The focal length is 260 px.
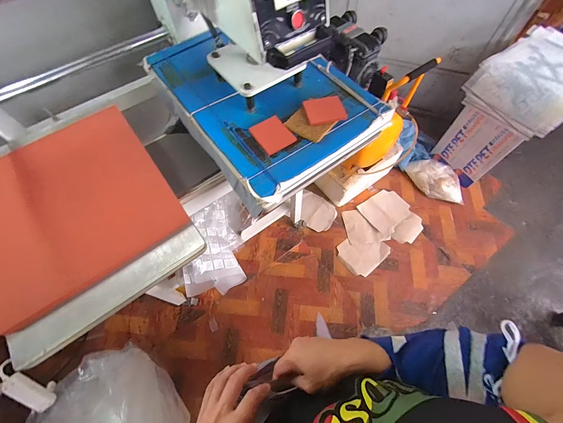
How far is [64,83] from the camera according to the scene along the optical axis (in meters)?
0.890

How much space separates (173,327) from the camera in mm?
1319

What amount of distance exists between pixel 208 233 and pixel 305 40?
0.804 m

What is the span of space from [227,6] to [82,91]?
0.787m

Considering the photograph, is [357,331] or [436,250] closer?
[357,331]

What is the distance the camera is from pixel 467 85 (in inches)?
51.28

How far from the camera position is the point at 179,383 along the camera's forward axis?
1220 mm

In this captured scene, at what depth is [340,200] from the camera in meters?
1.550

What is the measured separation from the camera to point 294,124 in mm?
621

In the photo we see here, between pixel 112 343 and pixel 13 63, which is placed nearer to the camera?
pixel 13 63

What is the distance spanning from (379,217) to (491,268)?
65.4 centimetres

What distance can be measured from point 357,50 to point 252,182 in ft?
2.774

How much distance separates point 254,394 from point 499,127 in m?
1.611

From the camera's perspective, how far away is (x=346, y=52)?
1095 millimetres

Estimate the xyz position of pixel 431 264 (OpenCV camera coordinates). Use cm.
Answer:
(83.7, 29.6, 145.3)

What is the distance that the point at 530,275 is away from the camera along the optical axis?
1.423 m

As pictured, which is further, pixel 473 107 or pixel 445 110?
pixel 445 110

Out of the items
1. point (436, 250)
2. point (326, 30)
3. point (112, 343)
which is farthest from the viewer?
point (436, 250)

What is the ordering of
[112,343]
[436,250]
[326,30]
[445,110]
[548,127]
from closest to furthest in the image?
[326,30] < [548,127] < [112,343] < [436,250] < [445,110]

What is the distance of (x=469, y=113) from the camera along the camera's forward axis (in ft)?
4.486

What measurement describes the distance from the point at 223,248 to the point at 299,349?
2.397 ft

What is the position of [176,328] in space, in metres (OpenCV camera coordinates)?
(-0.532, 0.594, 1.320)

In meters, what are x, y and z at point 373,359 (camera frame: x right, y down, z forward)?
(0.127, 0.205, 0.359)
